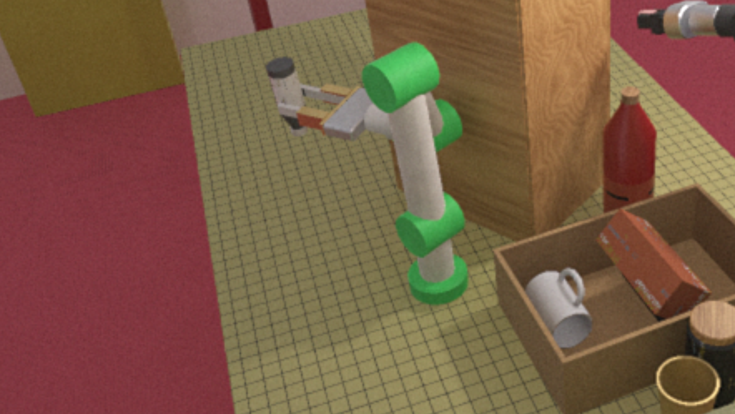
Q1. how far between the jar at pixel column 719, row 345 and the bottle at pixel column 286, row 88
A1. 0.85 m

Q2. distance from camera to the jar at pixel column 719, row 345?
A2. 1.18 m

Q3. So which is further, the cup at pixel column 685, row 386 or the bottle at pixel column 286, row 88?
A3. the bottle

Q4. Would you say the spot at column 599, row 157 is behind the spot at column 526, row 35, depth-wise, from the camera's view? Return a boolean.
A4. true

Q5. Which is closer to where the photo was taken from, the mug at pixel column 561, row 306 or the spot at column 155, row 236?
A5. the mug at pixel column 561, row 306

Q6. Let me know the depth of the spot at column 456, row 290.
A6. 1.52 m

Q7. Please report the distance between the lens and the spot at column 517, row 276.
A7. 1.47 m

